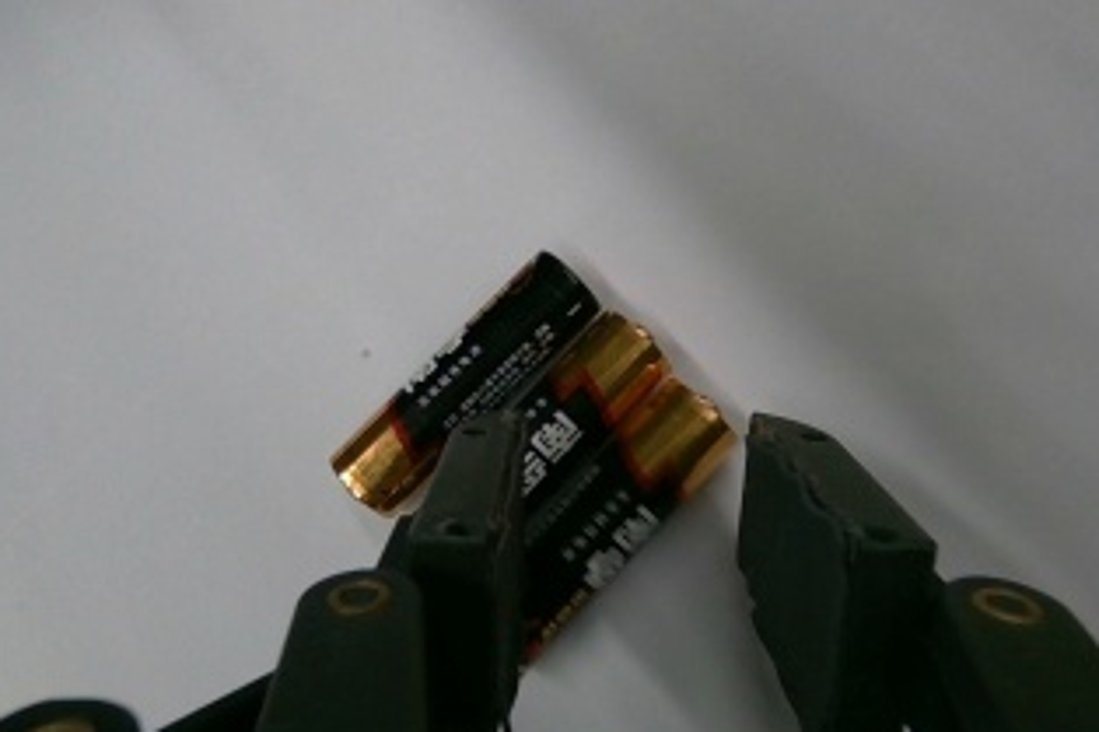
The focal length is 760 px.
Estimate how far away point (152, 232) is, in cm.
15.3
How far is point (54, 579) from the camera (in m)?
0.140
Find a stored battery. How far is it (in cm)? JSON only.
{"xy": [579, 401], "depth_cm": 10.9}
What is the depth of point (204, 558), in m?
0.135
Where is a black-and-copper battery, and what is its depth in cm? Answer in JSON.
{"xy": [540, 309], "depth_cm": 12.0}
